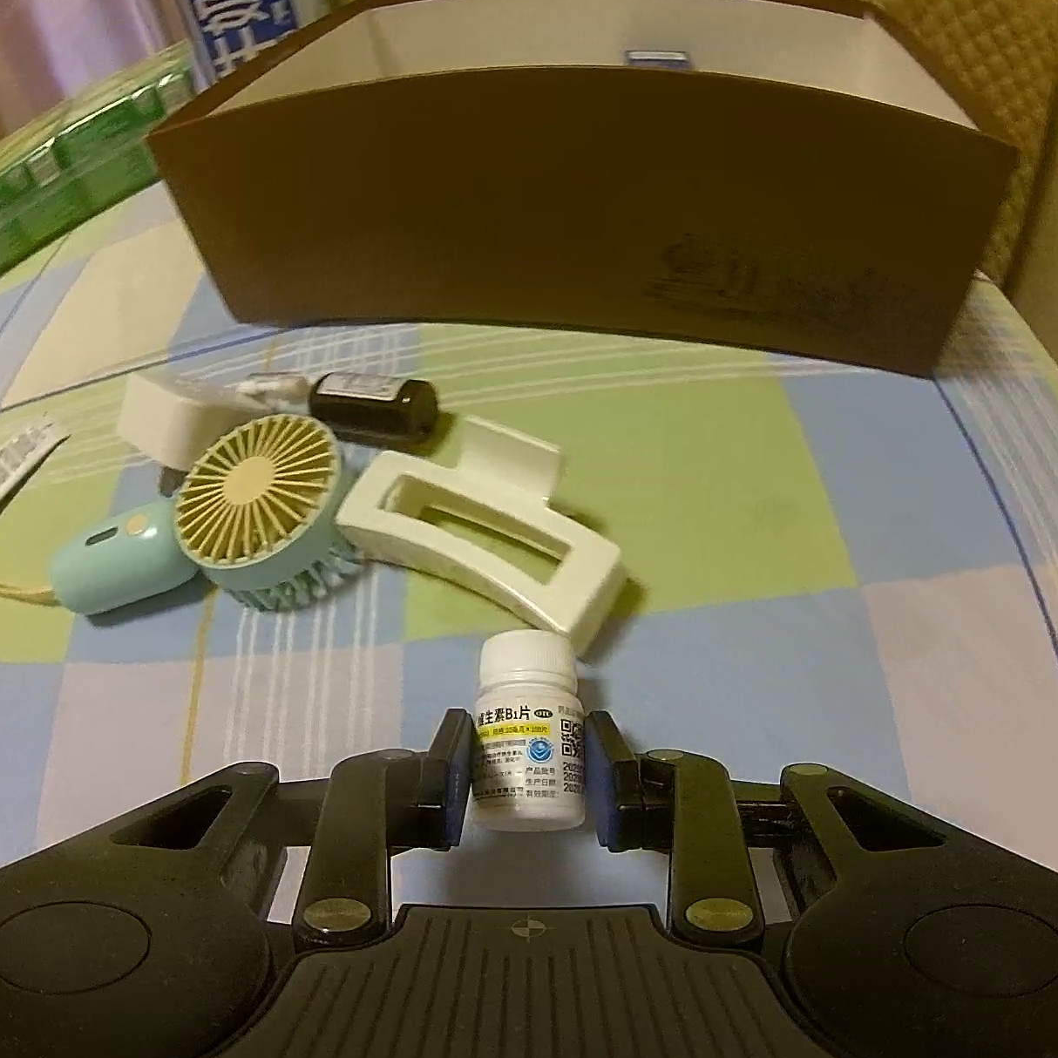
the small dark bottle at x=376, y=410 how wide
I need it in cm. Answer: 2.6 cm
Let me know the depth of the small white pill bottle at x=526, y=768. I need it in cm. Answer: 12.8 cm
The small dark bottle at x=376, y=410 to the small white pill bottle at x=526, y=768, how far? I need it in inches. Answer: 5.9 in
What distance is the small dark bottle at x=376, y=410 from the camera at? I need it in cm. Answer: 22.7 cm
